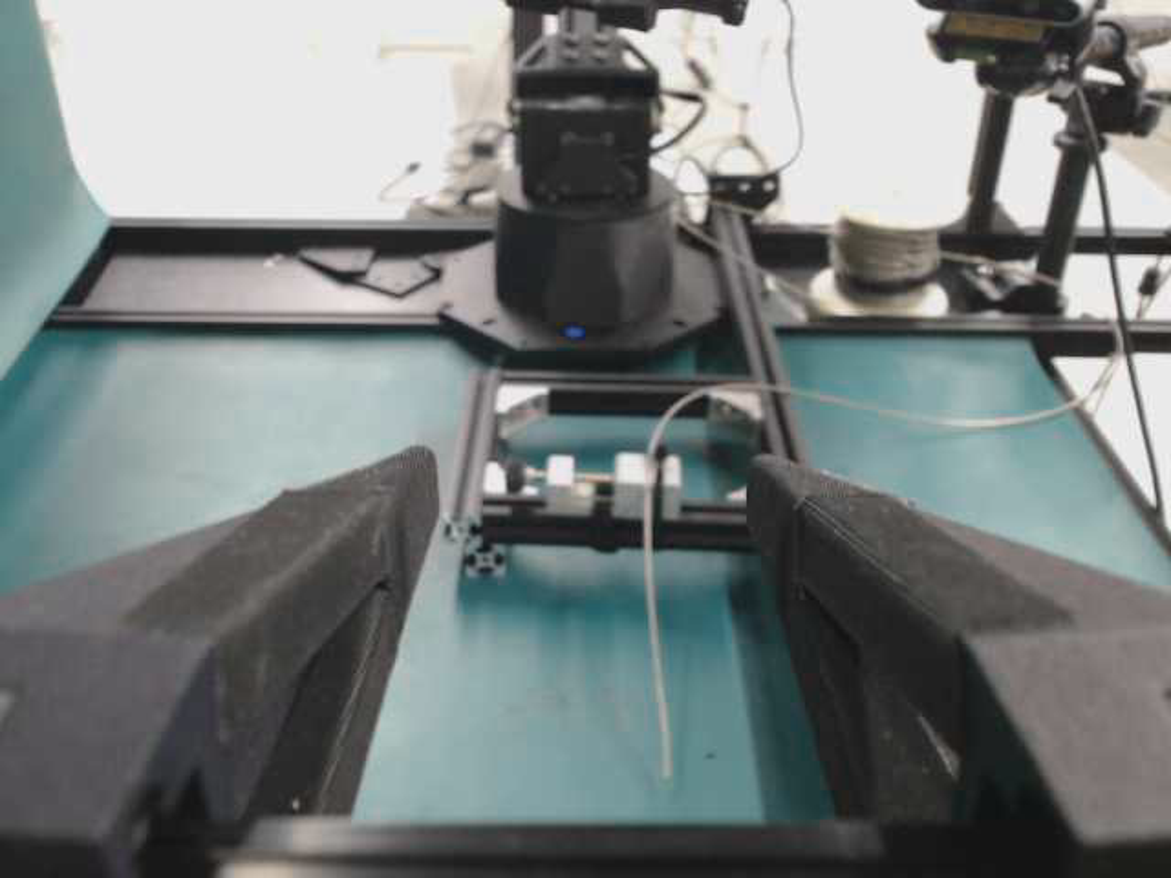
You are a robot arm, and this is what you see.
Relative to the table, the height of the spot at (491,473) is 4 centimeters.
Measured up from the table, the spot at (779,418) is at 3 centimeters.
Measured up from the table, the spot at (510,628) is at 0 centimeters.
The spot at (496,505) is 3 centimeters above the table.
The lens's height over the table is 37 centimeters.
